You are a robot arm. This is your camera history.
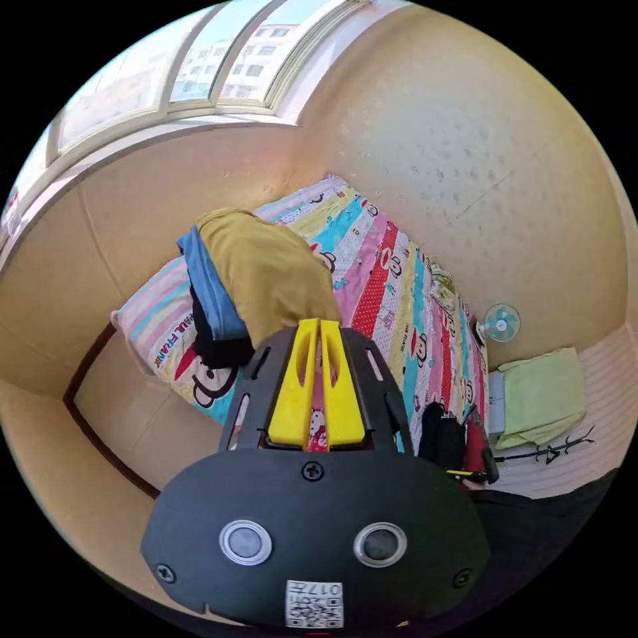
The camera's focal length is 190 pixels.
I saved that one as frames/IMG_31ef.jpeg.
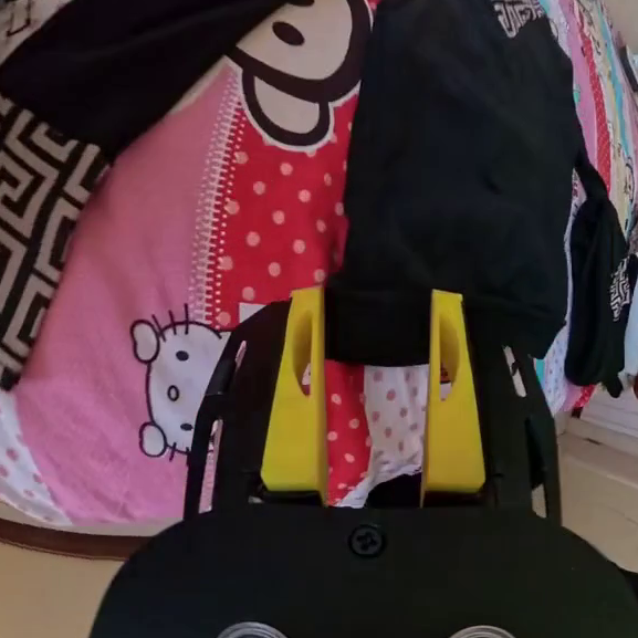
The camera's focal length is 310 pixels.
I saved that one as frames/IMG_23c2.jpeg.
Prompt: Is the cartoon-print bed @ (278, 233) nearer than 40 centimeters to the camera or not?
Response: yep

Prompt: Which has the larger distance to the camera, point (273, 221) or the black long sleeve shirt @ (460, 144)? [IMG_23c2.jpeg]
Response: black long sleeve shirt @ (460, 144)

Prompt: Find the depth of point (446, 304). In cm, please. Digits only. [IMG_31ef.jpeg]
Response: 122.6

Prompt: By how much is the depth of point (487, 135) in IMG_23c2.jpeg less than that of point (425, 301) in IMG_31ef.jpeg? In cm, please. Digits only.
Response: 90.2

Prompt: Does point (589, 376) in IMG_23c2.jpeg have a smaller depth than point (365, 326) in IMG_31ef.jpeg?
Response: yep

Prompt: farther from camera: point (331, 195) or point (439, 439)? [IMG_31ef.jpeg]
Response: point (331, 195)

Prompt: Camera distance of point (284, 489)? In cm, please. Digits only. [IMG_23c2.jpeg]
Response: 6.6

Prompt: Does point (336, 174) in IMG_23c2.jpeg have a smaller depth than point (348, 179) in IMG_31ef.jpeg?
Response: yep

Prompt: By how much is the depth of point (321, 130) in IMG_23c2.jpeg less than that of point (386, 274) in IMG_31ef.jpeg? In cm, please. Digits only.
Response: 81.8

